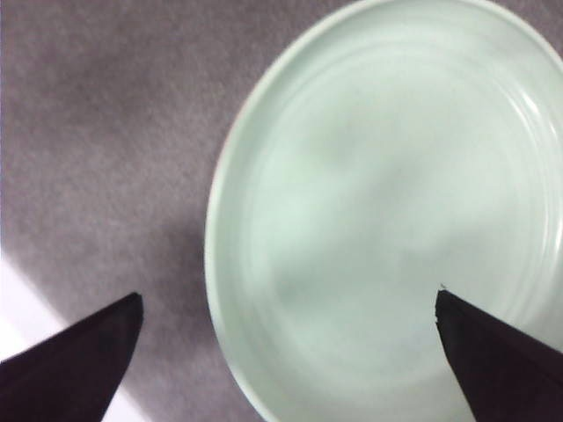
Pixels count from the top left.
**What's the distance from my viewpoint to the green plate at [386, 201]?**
20.1 centimeters.

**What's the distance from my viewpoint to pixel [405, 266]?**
20.7 centimeters.

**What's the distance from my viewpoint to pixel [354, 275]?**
19.9 centimeters.

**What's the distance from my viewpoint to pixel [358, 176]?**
19.6 centimeters.

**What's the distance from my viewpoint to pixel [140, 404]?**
18.3 centimeters.

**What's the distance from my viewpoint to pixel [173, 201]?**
17.9 centimeters.

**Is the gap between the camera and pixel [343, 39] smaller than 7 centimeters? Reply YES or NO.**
NO.

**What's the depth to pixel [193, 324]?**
18.6 centimeters.

